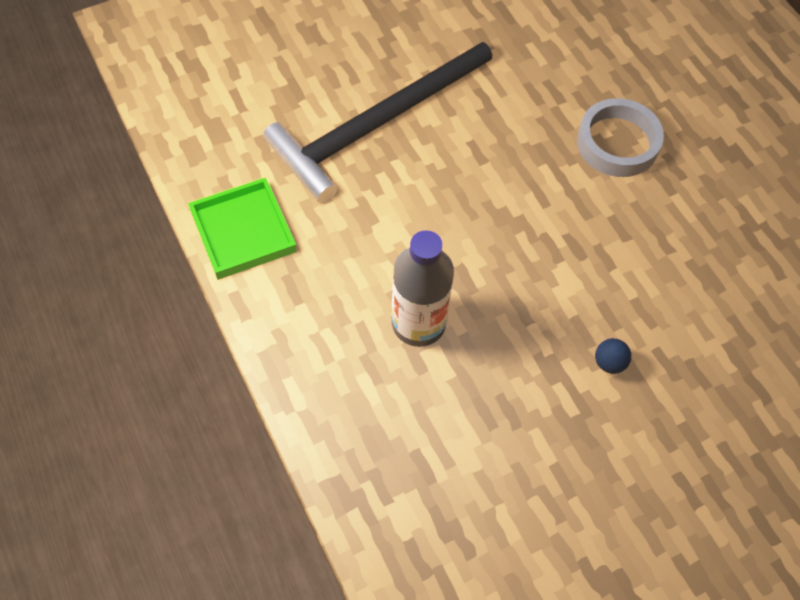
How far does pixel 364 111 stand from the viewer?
1.121 metres

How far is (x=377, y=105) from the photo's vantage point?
1.123 metres

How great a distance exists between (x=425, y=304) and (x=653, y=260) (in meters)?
0.298

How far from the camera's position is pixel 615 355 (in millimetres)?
969

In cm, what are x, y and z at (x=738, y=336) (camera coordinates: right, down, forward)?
(36.2, 3.9, 102.2)

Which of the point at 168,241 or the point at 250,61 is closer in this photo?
the point at 250,61

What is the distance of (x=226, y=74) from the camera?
3.840ft

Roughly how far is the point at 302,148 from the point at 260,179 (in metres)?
0.061

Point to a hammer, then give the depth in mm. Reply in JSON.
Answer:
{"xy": [365, 122], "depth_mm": 1112}

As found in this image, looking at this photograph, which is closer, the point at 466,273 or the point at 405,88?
the point at 466,273

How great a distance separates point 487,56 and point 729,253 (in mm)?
372

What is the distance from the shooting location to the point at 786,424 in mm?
977

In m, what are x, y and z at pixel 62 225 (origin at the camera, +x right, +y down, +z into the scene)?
(-0.757, -0.167, 2.147)

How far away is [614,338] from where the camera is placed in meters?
0.985

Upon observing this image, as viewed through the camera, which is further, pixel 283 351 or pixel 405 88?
pixel 405 88

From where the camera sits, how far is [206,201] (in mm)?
1066

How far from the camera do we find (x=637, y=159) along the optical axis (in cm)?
109.7

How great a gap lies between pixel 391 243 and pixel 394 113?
0.169 meters
